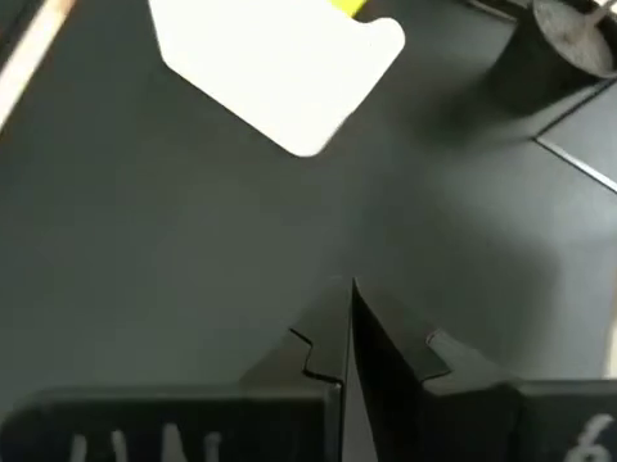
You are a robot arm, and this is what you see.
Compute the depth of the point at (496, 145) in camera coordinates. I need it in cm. 47.8 cm
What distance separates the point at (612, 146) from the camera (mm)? 529 mm
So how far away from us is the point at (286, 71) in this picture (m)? 0.341 m
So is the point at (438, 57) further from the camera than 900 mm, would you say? no
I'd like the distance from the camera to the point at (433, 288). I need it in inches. 15.4 in
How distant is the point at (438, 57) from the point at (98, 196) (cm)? 41.1 cm
